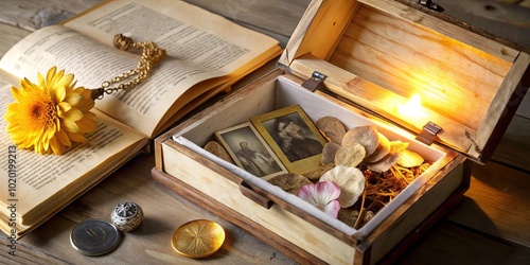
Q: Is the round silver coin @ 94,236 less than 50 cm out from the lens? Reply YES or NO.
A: NO
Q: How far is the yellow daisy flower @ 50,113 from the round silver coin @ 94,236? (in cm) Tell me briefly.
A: ~11.1 cm
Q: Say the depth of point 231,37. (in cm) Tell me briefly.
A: 109.9 cm, roughly.
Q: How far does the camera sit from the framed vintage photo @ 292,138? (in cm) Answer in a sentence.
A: The framed vintage photo @ 292,138 sits about 96.2 cm away.
